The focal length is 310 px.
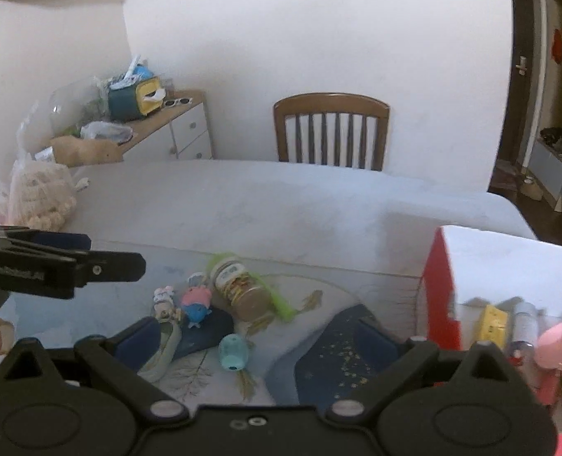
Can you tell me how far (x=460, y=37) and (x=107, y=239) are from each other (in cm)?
128.7

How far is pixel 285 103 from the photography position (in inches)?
42.83

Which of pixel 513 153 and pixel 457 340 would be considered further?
pixel 513 153

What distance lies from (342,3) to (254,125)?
0.646m

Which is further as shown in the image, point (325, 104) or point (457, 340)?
point (325, 104)

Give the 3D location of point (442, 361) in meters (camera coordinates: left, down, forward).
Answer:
(-0.051, 0.040, 0.080)

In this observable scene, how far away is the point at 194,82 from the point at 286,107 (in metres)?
0.442

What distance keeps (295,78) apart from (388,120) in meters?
0.395

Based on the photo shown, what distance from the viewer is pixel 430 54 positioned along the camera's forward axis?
0.923 meters

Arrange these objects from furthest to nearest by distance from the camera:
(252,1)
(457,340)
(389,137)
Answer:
(389,137) > (252,1) > (457,340)

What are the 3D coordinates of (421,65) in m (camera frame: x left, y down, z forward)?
(-0.540, -0.621, 0.961)

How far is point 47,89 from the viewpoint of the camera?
0.733 metres

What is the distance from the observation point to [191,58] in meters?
1.128

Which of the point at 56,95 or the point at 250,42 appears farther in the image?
the point at 250,42

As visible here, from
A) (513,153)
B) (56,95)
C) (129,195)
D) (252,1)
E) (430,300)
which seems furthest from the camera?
(513,153)

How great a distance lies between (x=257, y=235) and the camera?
45.9 centimetres

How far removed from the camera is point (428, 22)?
0.847 meters

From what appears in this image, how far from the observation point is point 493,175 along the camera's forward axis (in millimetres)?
2161

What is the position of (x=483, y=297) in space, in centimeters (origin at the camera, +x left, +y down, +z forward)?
(-24.9, 7.9, 31.0)

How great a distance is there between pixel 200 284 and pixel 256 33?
1072mm

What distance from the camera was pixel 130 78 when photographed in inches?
38.30

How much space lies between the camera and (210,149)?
1.345m

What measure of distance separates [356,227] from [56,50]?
3.688 ft
